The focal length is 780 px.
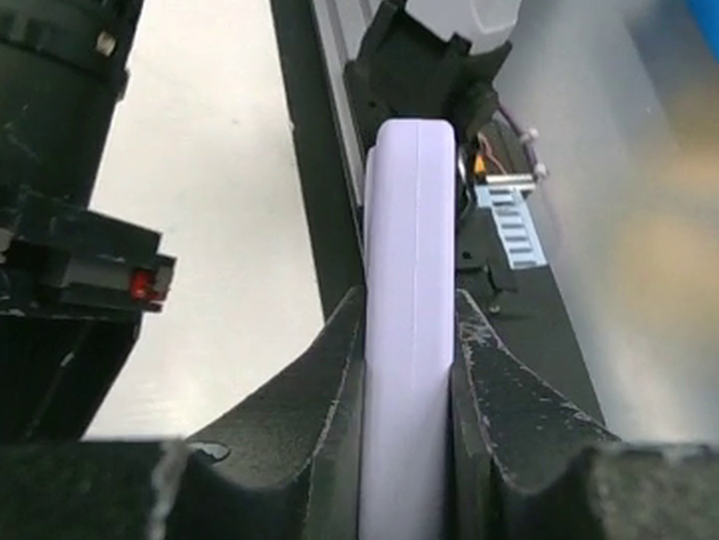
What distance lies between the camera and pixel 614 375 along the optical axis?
52.3 centimetres

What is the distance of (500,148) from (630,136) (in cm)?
12.8

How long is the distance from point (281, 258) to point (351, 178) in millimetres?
83

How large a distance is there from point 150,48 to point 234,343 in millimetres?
252

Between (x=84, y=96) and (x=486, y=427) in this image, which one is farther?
(x=84, y=96)

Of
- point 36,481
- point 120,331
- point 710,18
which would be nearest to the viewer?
point 36,481

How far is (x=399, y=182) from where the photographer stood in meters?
0.116

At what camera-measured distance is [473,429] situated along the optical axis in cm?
8.4

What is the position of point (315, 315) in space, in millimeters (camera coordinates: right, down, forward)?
(-27, 29, 511)

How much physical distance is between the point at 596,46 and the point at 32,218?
25.15 inches

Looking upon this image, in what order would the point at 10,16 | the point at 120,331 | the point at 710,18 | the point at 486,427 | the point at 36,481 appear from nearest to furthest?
the point at 36,481, the point at 486,427, the point at 10,16, the point at 120,331, the point at 710,18

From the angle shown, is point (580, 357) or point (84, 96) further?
point (580, 357)

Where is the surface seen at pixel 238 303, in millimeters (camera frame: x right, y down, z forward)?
(-76, 21, 504)

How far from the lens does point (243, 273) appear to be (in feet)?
1.692

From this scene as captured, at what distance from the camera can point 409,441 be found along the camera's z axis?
10.5 cm

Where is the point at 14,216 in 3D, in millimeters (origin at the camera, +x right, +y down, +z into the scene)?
(-67, -11, 156)

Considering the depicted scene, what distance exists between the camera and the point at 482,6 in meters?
0.429

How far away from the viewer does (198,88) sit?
585 mm

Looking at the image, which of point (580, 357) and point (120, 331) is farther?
point (580, 357)

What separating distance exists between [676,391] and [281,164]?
0.318 metres

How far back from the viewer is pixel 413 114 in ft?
1.577

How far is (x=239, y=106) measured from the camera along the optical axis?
58.5 cm
